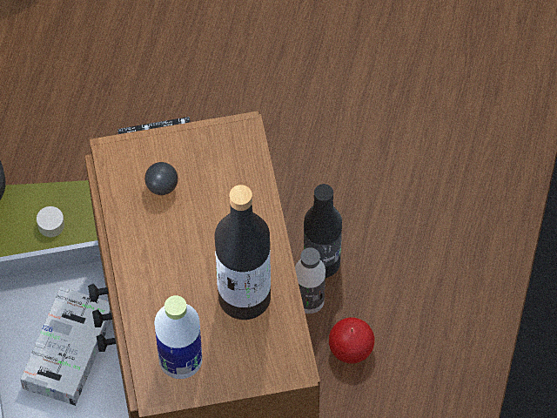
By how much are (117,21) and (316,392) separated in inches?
38.01

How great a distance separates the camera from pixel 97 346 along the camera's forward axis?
371.1 cm

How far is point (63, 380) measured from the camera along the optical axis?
366.8 centimetres

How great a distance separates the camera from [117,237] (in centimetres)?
344.7

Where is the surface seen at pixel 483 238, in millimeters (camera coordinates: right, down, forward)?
(334, 47, 3844)

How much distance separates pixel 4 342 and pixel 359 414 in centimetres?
57.3

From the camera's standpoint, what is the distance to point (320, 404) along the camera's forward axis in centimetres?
370.4

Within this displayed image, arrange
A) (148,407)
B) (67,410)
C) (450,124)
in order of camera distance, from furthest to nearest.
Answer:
(450,124) > (67,410) > (148,407)

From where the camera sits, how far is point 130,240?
11.300 ft

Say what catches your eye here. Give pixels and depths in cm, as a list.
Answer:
- cylinder (50,221): 383.3 cm

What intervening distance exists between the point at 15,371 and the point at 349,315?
21.18 inches

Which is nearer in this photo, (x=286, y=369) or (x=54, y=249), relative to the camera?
(x=286, y=369)

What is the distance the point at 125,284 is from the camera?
3.410 m

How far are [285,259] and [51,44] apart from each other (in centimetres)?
80.0

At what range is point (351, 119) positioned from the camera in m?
3.952

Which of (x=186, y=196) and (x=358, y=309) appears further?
(x=358, y=309)

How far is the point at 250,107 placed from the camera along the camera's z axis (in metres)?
3.965

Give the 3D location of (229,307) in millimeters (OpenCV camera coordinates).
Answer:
(-70, 141, 3362)
